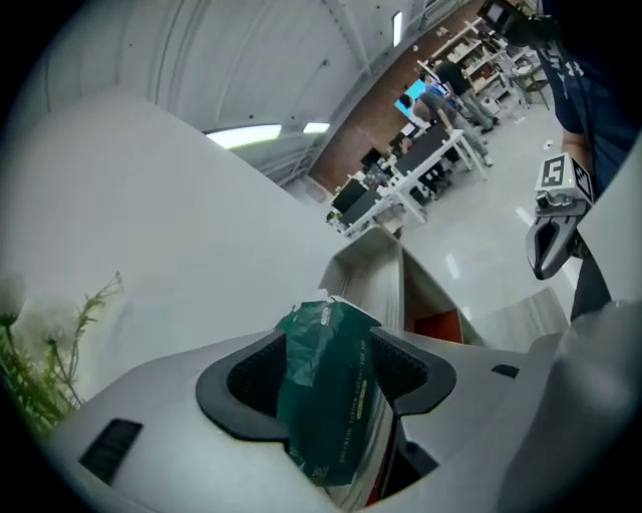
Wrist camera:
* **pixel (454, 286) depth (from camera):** 3.9 feet
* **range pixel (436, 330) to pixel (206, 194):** 1.9 feet
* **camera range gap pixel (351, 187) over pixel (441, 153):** 2.5 feet
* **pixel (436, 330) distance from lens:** 1.0 feet
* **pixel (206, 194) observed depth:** 0.7 feet
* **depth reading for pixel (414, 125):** 8.6 feet
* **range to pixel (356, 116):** 10.6 feet
